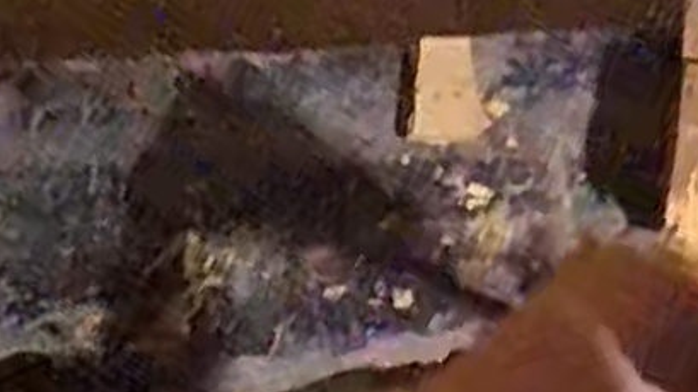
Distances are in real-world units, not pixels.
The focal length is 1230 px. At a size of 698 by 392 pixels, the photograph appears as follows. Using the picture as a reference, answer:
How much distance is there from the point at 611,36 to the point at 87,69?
0.269 m

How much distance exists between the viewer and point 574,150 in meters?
0.612

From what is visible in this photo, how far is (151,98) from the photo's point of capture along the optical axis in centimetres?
63.9

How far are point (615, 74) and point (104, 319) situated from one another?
28.3 centimetres

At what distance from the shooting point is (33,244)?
2.031 feet

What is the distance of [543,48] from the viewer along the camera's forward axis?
24.64 inches

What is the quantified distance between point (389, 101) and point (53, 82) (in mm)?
173

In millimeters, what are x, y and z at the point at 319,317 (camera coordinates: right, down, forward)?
(-14, 59, 600)

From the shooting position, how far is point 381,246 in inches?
23.64

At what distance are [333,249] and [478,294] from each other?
0.075 m

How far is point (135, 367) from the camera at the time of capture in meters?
0.615

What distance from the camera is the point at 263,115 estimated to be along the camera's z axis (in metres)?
0.631

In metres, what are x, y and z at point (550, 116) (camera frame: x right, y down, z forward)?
(0.102, -0.040, 0.617)

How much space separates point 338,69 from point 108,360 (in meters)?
0.188

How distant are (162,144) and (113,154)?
0.025 metres

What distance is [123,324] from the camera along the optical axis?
2.020 ft

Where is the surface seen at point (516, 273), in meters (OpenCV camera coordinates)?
(0.081, 0.037, 0.588)

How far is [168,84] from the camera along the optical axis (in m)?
0.640
